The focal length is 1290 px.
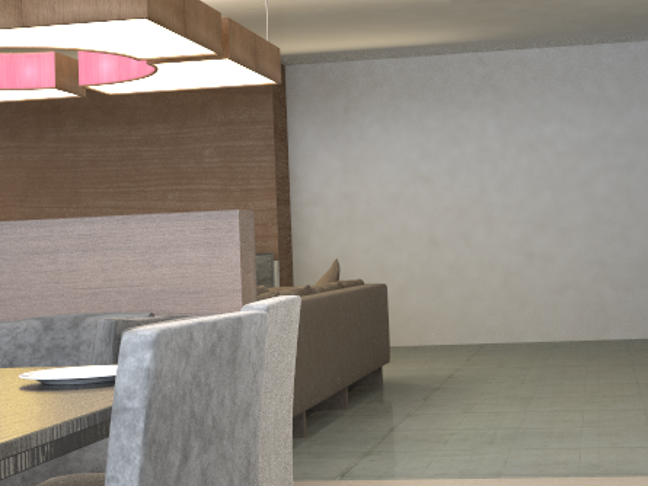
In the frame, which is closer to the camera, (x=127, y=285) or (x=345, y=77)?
(x=127, y=285)

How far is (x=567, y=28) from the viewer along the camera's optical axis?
9922 mm

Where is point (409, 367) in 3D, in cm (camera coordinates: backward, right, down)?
(-913, 61, 87)

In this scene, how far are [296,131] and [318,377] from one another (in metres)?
5.54

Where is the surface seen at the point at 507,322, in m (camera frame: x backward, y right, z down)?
(-10.95, 1.56, 0.67)

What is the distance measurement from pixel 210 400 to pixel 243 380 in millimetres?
111

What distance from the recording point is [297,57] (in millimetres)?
10906

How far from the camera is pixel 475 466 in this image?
194 inches

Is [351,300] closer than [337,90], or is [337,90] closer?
[351,300]

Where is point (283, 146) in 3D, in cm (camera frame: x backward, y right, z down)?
(-1117, -35, -84)

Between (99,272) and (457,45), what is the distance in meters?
6.22

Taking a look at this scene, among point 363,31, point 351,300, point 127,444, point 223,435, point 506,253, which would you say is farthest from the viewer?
point 506,253

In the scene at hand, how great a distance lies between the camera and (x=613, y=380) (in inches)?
301

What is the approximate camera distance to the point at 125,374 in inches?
54.8

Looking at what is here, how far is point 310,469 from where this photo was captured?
505cm

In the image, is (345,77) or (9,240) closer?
(9,240)

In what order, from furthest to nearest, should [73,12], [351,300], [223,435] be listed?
1. [351,300]
2. [73,12]
3. [223,435]

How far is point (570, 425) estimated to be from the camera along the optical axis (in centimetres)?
588

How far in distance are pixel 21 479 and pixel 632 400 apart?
3577 mm

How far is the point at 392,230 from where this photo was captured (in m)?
11.2

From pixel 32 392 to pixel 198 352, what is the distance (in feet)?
2.11

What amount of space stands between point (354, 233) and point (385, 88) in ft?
4.26

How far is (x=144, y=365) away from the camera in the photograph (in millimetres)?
1386
